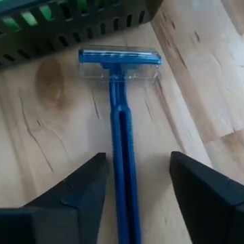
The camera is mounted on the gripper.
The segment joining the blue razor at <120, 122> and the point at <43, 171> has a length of 4.6 cm.
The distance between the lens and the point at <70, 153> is 11.2 cm.
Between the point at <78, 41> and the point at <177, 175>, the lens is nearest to the point at <177, 175>.
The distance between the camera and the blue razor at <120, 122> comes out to 10.9 cm.
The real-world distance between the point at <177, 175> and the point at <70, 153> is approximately 5.4 cm.
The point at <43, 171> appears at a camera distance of 11.1 cm.
